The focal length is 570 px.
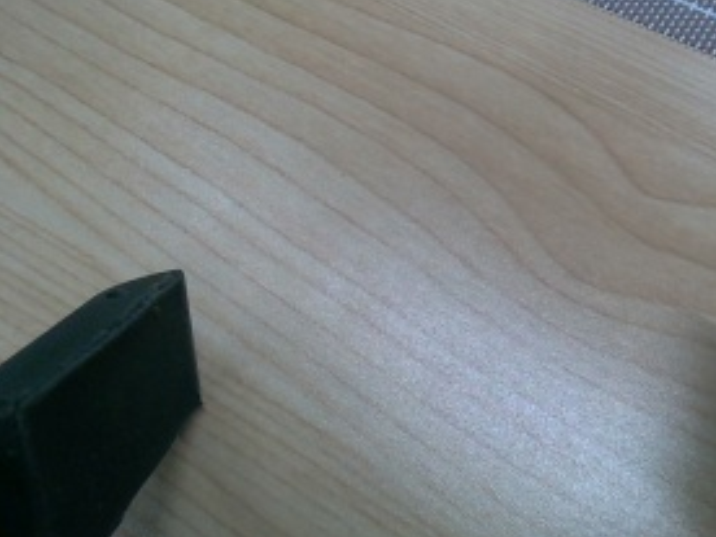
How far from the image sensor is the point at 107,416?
2.67 inches

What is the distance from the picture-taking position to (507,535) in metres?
0.085

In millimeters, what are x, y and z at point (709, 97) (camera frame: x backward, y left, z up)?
(-117, -78, 38)

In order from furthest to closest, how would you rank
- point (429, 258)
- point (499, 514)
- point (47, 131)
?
1. point (47, 131)
2. point (429, 258)
3. point (499, 514)

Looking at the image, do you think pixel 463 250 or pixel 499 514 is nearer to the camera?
pixel 499 514

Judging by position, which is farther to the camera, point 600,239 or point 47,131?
point 47,131

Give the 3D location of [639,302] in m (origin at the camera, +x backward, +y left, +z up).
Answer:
(-0.099, -0.052, -0.006)

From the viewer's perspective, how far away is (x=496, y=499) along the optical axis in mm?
88

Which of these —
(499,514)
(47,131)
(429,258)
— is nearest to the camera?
(499,514)

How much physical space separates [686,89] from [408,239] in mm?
73

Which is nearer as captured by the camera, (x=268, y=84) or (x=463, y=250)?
(x=463, y=250)

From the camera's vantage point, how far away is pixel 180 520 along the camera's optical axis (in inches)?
3.60

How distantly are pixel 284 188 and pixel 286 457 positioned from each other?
0.052 metres

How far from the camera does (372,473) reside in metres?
0.091

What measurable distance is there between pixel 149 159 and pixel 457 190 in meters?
0.065

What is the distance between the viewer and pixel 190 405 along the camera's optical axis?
0.093 m

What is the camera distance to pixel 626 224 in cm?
10.6

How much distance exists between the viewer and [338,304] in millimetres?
104

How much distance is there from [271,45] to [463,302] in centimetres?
7.8

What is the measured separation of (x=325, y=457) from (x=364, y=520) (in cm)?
1.1

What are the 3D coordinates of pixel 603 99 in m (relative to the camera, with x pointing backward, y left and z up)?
(-0.119, -0.054, 0.037)

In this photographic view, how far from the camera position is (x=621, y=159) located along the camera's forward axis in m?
0.112

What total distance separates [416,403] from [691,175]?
73 millimetres
